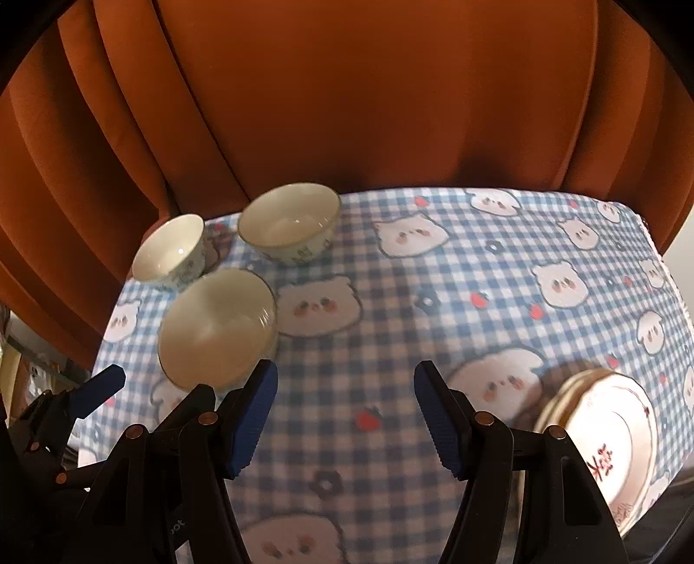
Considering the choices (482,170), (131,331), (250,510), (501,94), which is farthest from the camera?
(482,170)

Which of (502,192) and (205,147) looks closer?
(205,147)

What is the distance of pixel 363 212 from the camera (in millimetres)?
392

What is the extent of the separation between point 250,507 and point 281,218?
342mm

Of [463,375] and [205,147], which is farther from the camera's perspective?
[205,147]

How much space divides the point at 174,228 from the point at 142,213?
203mm

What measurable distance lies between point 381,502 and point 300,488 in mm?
73

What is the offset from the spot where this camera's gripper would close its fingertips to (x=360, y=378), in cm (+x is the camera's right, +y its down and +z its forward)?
(1.4, 4.1, 12.2)

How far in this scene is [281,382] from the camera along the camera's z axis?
0.838ft

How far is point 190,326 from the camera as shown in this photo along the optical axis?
242mm

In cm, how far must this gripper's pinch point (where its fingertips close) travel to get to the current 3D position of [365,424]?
12.5

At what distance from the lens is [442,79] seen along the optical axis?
248 mm

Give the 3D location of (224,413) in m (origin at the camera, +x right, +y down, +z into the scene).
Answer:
(-0.041, 0.039, 0.078)

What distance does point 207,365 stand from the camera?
238mm

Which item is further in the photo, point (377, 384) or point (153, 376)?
point (153, 376)

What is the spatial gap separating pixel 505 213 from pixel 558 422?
0.341 meters

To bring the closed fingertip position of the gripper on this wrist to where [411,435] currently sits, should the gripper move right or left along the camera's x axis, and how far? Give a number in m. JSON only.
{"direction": "right", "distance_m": 0.059}

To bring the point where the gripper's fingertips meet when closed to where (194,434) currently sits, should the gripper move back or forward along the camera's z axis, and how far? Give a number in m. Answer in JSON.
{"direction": "back", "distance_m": 0.065}

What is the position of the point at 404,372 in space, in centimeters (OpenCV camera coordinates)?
(5.8, 7.3, 24.9)

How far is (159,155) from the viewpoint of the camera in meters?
0.283

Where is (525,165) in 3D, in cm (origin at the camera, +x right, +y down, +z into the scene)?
(32.3, -23.7, 35.3)

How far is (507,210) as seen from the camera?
37.6cm

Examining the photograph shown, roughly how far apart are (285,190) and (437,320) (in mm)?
254

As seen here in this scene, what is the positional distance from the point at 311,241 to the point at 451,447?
24.1 cm

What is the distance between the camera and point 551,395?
0.680ft

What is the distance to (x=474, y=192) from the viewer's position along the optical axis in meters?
0.393

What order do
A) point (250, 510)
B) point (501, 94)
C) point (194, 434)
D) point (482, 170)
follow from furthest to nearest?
point (482, 170) → point (501, 94) → point (250, 510) → point (194, 434)
